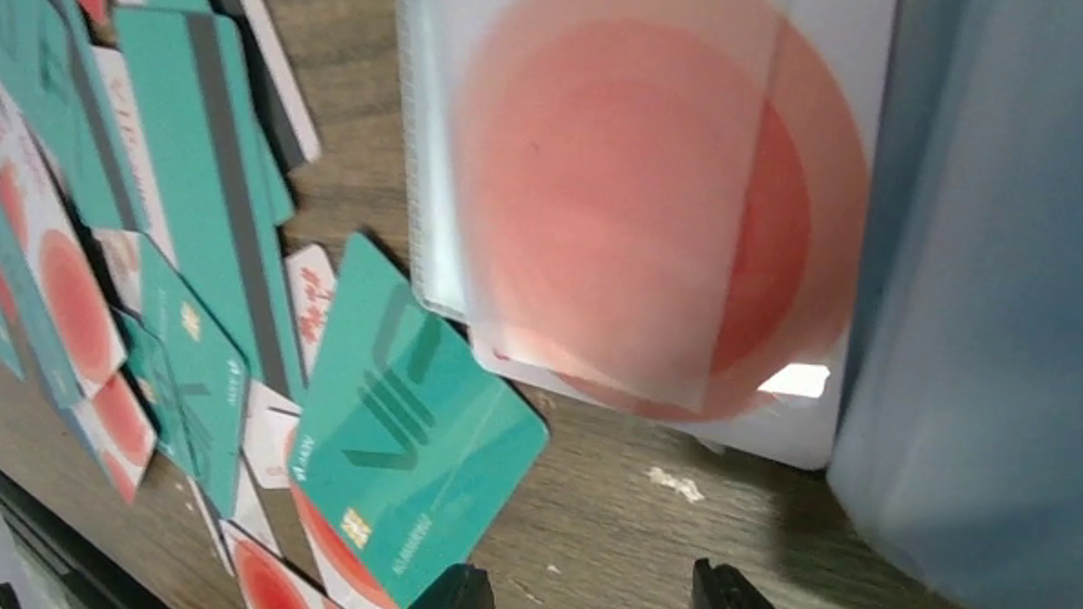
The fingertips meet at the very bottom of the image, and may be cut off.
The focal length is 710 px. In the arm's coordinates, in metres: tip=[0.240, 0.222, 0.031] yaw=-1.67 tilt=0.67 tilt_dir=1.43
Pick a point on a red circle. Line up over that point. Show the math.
Red circle: at (79, 309)
Spot straight below the gripper: (675, 529)
Error right in the picture: about -0.229 m
Error up in the picture: about -0.014 m, ignoring height (the point only appears above the landing spot because of the viewpoint)
Picture right, in the arm's axes = (cos(yaw), sin(yaw)) = (cos(-1.67), sin(-1.67)) = (-0.099, -0.995)
Picture up, in the arm's axes = (-sin(yaw), cos(yaw)) = (0.995, -0.099)
Move = error right * picture right + error up * picture up = -0.229 * (-0.099, -0.995) + (-0.014) * (0.995, -0.099) = (0.009, 0.229) m
New position = tip + move = (0.240, 0.222) + (0.009, 0.229) = (0.249, 0.451) m
Distance to move = sqrt(0.009^2 + 0.229^2) = 0.229 m
Lined up before the move (within 0.02 m)? 0.229 >= 0.02, so no
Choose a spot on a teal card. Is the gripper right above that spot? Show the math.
Teal card: at (420, 442)
Spot straight below the gripper: (675, 529)
Error right in the picture: about -0.059 m
Error up in the picture: about -0.006 m, ignoring height (the point only appears above the landing spot because of the viewpoint)
Picture right, in the arm's axes = (cos(yaw), sin(yaw)) = (cos(-1.67), sin(-1.67)) = (-0.099, -0.995)
Picture up, in the arm's axes = (-sin(yaw), cos(yaw)) = (0.995, -0.099)
Move = error right * picture right + error up * picture up = -0.059 * (-0.099, -0.995) + (-0.006) * (0.995, -0.099) = (0.000, 0.059) m
New position = tip + move = (0.240, 0.222) + (0.000, 0.059) = (0.240, 0.281) m
Distance to move = sqrt(0.000^2 + 0.059^2) = 0.059 m
Lined up (within 0.02 m)? 0.059 >= 0.02, so no
